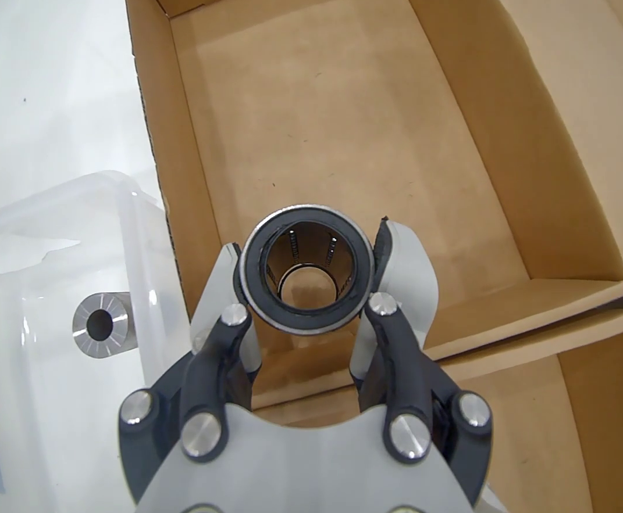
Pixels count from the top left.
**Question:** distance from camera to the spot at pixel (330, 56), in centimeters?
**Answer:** Roughly 20.8 centimeters from the viewpoint.

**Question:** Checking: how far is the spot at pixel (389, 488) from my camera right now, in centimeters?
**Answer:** Around 5.1 centimeters.

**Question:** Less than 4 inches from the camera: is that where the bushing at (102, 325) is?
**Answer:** No.

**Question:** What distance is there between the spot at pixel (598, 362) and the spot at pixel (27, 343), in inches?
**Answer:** They're about 15.9 inches apart.

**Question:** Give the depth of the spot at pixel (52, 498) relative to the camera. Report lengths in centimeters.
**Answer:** Its depth is about 20.5 centimeters.

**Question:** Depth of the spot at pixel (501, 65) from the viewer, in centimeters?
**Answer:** It's roughly 14.5 centimeters from the lens.

